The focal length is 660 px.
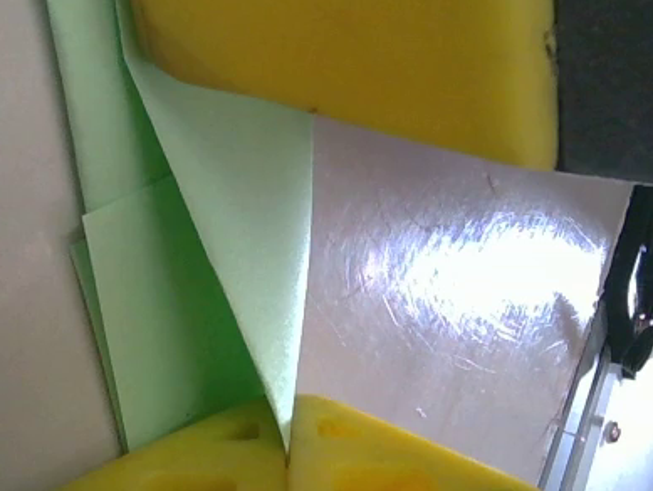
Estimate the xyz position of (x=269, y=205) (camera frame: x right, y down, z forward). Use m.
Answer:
(-0.008, -0.006, 0.092)

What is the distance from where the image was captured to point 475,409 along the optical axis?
0.600 feet

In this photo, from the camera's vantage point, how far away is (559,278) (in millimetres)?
239

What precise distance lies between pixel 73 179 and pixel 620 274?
11.45 inches

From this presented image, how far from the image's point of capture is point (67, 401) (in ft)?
0.237

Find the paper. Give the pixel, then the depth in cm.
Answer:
(219, 253), 8.5 cm

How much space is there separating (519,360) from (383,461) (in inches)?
5.80

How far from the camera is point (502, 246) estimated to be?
18.6cm

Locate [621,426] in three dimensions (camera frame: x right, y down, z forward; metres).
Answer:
(0.152, 0.092, 0.361)

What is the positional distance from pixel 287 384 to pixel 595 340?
241mm

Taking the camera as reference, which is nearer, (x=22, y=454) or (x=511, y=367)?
(x=22, y=454)

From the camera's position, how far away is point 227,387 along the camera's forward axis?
0.094 m

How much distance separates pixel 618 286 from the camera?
0.310 m

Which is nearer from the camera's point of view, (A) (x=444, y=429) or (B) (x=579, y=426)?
(A) (x=444, y=429)

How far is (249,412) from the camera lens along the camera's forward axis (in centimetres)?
8.7

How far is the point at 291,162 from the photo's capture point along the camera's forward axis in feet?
0.311

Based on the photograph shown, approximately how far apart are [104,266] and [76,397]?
0.58 inches

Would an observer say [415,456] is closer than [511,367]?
Yes
